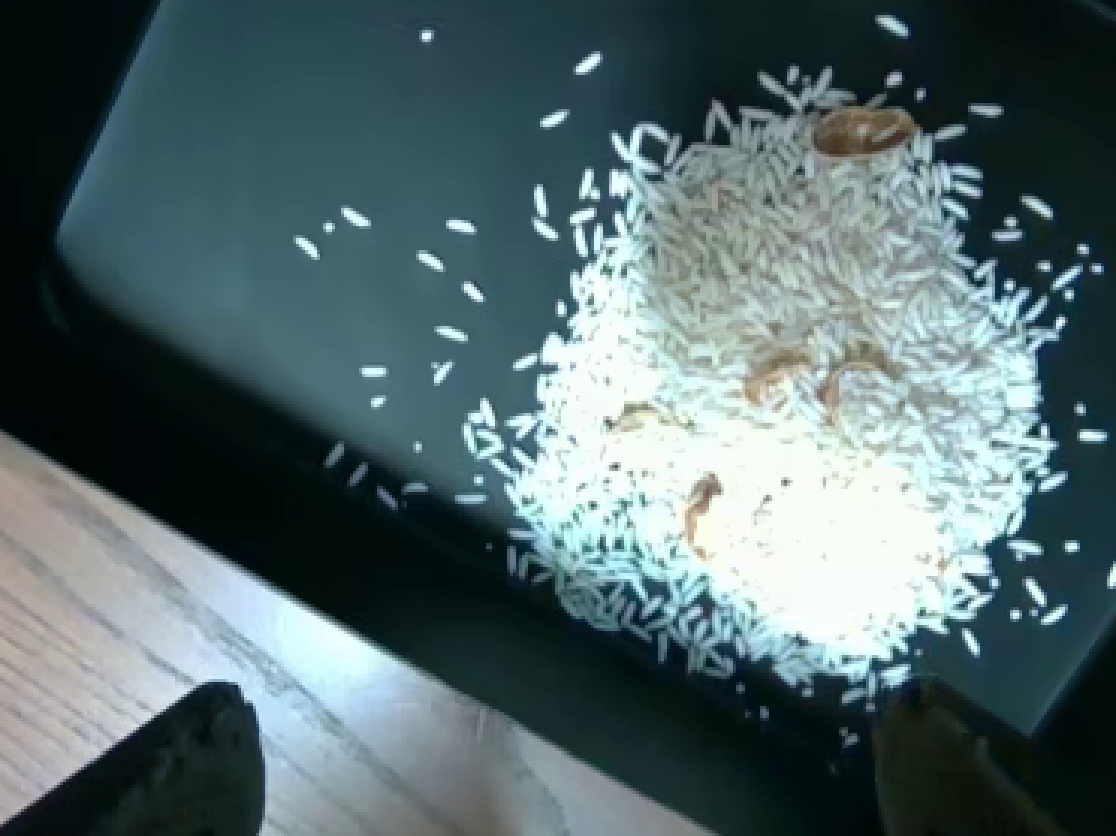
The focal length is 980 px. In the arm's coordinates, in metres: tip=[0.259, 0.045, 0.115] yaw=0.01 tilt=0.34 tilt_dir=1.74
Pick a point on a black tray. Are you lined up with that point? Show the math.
Black tray: pixel (146, 327)
Spot straight below the gripper: (587, 469)
Gap right in the image ≈ -0.101 m
Gap up in the image ≈ 0.030 m
Image right, in the arm's axes = (cos(yaw), sin(yaw)) = (cos(0.01), sin(0.01)) = (1.000, 0.010)
Image up, in the arm's axes = (-sin(yaw), cos(yaw)) = (-0.010, 1.000)
Move = gap right × image right + gap up × image up = -0.101 × (1.000, 0.010) + 0.030 × (-0.010, 1.000) = (-0.101, 0.029) m
Goal = tip + move = (0.259, 0.045) + (-0.101, 0.029) = (0.158, 0.074) m
Distance to move = √((-0.101)² + 0.029²) = 0.105 m
Lined up (within 0.02 m)? 0.105 ≥ 0.02, so no
